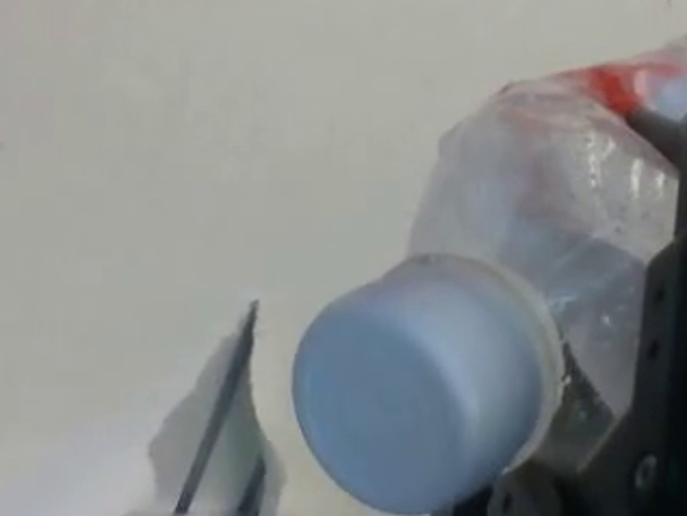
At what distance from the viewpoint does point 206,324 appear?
69.1cm

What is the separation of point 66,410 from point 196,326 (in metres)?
0.080

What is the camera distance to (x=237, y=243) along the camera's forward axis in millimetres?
665

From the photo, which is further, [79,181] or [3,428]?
[3,428]

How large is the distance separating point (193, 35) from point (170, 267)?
0.125 meters

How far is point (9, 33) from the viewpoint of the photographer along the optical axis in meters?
0.558

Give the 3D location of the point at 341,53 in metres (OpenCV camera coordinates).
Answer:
(0.000, -0.093, 0.616)

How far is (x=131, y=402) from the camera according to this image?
0.708 m

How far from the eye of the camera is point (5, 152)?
1.940 ft

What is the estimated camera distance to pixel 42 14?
558mm

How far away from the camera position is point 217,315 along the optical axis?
0.690 m

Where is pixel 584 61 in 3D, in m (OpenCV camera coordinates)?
(0.121, -0.098, 0.665)

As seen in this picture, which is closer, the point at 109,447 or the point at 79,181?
the point at 79,181

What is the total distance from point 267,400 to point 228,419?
0.026 m

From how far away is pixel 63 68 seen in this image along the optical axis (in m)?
0.576

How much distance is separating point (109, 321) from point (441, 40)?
0.700 feet

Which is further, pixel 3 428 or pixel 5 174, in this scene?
pixel 3 428

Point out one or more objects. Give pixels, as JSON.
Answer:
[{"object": "cap", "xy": [428, 380]}]
